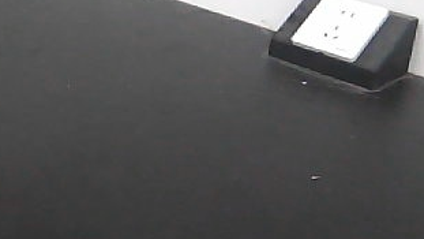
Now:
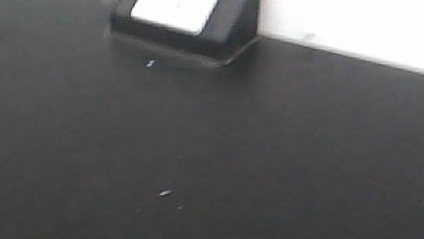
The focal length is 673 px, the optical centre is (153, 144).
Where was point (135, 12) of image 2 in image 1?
[295, 38]
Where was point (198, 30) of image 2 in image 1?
[352, 58]
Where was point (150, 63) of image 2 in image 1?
[304, 83]
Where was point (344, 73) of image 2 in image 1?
out of view
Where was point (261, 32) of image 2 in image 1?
[411, 70]
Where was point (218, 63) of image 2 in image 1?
[369, 90]
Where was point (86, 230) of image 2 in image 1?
[242, 195]
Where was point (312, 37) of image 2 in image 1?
out of view
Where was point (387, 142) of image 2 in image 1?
out of view
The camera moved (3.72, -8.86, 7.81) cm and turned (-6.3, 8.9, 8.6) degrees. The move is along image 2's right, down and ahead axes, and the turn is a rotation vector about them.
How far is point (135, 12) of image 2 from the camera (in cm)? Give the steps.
Same point in image 1: (295, 38)
Lens distortion: small
Without the rotation = (295, 38) rotated by (6.3, -8.9, -8.6) degrees = (168, -49)
Disparity in y = -49 - 12 = -61 px
Pixels from centre = -49 - 144 = -193 px
Depth = (focal length * move down - pixels from centre * move ahead) / disparity = (673 * (-8.86) - (-193) * 7.81) / (-61) = (-5962.78 - (-1507.33)) / (-61) = -4455.45 / (-61) = 73.0 cm
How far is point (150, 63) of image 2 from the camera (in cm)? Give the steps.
Same point in image 1: (304, 83)
Lens distortion: small
Without the rotation = (304, 83) rotated by (6.3, -8.9, -8.6) degrees = (183, -5)
Disparity in y = -5 - 63 = -68 px
Pixels from centre = -5 - 144 = -149 px
Depth = (focal length * move down - pixels from centre * move ahead) / disparity = (673 * (-8.86) - (-149) * 7.81) / (-68) = (-5962.78 - (-1163.69)) / (-68) = -4799.09 / (-68) = 70.6 cm
